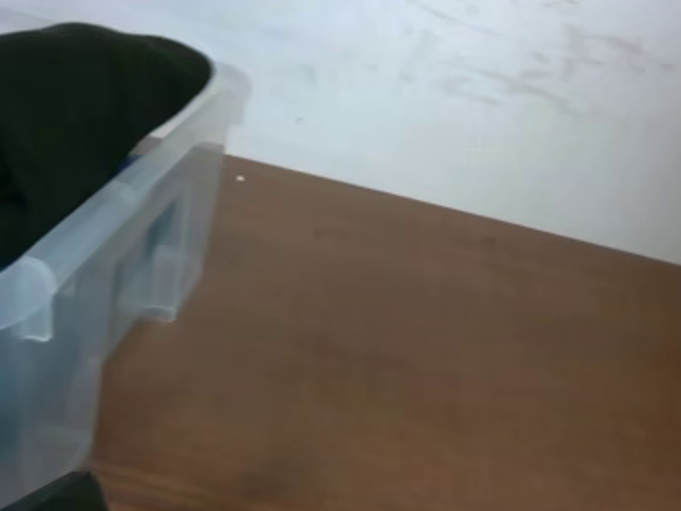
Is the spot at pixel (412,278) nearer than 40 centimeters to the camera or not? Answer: No
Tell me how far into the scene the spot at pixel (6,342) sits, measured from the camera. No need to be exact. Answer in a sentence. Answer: The spot at pixel (6,342) sits about 19 centimeters away.
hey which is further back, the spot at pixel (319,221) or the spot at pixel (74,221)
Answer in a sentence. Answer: I think the spot at pixel (319,221).
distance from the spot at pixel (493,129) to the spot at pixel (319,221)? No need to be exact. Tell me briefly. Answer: Best guess: 19 centimeters.
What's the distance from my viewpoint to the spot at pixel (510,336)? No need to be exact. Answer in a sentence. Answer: The depth is 44 centimeters.
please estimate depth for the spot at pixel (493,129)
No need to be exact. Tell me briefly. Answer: Roughly 58 centimeters.
